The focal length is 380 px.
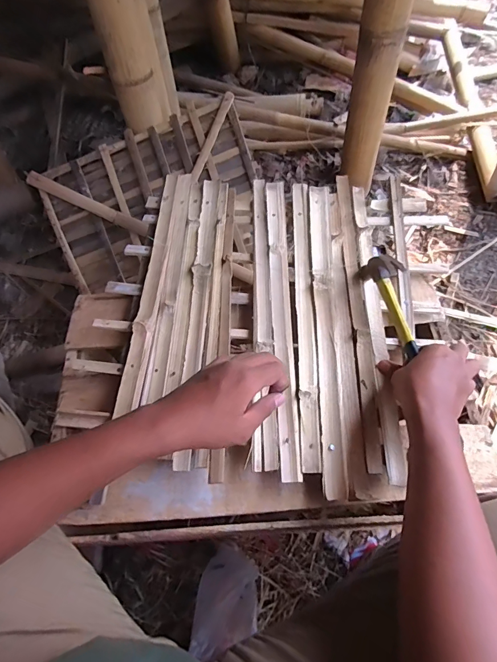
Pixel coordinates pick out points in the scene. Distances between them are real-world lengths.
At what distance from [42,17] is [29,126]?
0.340 meters

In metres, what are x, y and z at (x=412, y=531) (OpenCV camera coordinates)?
(0.150, 0.183, 0.347)

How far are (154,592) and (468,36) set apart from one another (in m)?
2.356

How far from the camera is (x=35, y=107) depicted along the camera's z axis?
1.326 metres

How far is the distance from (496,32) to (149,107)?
5.915ft

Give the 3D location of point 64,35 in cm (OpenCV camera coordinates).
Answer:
(-51.4, -82.6, 106.3)

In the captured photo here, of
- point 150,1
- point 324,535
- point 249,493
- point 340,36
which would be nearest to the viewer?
point 249,493

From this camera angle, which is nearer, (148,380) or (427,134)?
(148,380)

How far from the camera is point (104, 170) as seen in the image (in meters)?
0.919

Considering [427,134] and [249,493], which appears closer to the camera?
[249,493]

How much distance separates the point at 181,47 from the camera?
1315mm

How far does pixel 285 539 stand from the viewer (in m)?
0.753

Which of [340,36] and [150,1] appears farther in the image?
[340,36]

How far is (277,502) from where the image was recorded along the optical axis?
18.73 inches

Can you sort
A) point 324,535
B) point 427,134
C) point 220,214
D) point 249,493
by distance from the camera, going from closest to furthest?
point 249,493, point 220,214, point 324,535, point 427,134

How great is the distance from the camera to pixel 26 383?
2.927ft

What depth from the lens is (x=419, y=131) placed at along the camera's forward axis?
126.3cm

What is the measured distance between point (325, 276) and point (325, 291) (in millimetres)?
28

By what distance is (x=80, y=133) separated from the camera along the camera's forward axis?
136.8 cm

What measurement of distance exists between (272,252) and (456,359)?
0.314 metres

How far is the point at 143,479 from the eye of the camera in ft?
1.604

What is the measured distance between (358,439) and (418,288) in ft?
0.919

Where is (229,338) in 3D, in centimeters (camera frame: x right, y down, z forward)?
(-2.7, 1.0, 55.3)
